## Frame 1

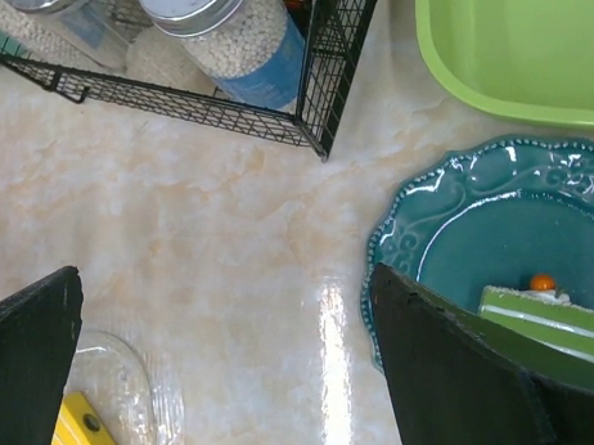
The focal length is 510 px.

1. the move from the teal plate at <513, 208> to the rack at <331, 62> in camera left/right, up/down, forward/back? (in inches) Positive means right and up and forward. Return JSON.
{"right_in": -4.5, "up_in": 4.1, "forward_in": 1.3}
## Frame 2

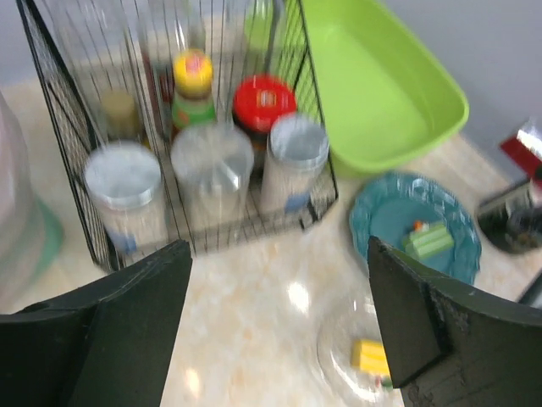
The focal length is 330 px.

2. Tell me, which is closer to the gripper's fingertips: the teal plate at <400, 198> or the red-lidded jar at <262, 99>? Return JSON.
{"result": "red-lidded jar"}
